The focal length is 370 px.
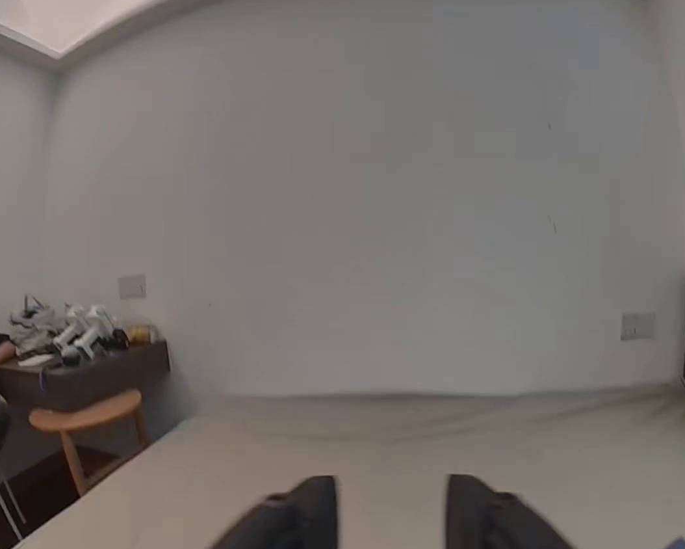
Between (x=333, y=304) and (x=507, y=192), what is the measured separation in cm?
77.7

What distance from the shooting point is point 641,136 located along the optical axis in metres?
1.123

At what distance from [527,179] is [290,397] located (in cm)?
125.0

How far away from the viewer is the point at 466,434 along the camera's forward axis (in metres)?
0.980

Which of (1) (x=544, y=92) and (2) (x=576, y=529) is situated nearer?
(2) (x=576, y=529)

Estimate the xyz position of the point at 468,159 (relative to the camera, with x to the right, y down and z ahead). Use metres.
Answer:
(0.453, -0.439, 1.280)

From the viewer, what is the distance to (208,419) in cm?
123.3

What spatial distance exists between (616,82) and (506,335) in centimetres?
119.7

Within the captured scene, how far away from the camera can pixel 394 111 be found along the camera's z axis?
52.38 inches

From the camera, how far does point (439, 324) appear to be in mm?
1311

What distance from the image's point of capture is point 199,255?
150.3 centimetres

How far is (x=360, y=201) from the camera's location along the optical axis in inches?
53.63

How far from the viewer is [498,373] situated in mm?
1267

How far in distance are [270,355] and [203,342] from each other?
31.6 centimetres

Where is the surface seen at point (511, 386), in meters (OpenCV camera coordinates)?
(0.642, 0.419, 1.256)

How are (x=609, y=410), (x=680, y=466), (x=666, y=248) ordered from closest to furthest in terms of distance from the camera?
1. (x=680, y=466)
2. (x=609, y=410)
3. (x=666, y=248)

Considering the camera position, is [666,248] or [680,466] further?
[666,248]

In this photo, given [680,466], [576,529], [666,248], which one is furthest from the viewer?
[666,248]

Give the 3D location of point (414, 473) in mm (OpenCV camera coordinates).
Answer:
(168, 487, 800)

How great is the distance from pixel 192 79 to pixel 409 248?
1265 millimetres

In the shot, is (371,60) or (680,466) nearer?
(680,466)

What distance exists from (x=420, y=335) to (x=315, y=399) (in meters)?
0.476

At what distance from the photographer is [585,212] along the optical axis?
1.190 meters
